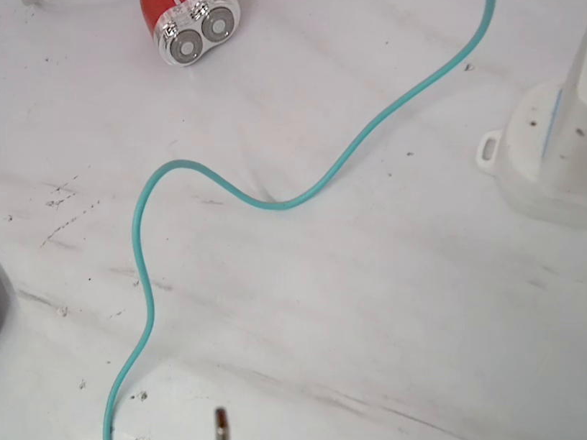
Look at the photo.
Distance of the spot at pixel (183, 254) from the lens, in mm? about 266 millimeters
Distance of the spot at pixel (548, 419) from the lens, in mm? about 199 millimeters
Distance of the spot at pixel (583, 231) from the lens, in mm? about 224 millimeters
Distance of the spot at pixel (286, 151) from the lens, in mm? about 276 millimeters
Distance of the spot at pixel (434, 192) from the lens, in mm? about 246 millimeters
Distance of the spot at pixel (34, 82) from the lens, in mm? about 356 millimeters
